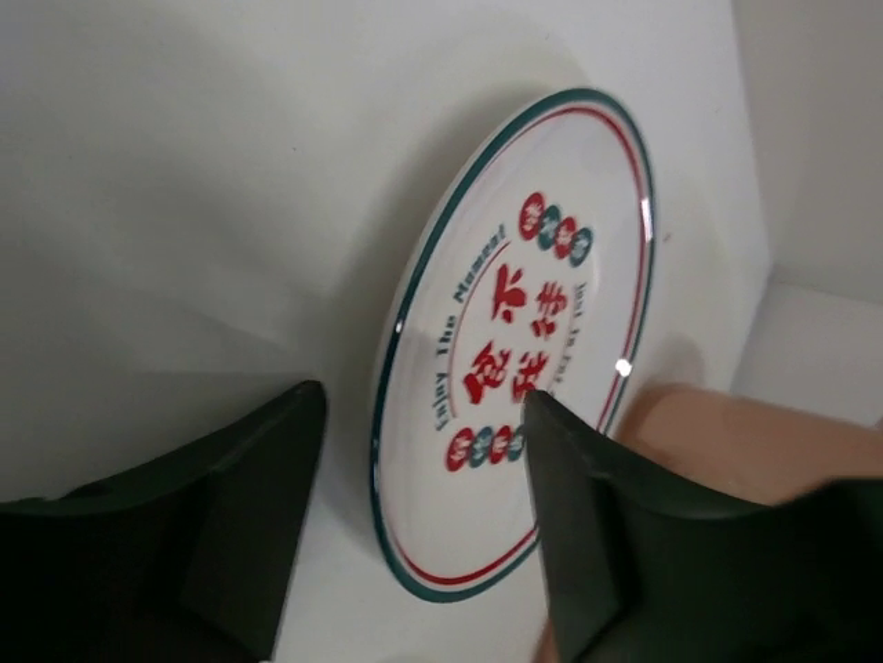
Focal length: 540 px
**how far is the red-green character plate at (531, 332) off the gripper centerline, left or right? In millimetres, please. Answer in JSON. Count right as positive.**
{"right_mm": 44}

**If the end effector travels 90 millimetres straight along where it's pointed, does it stop short of the red-green character plate at (531, 332)? Answer in JSON.**
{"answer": false}

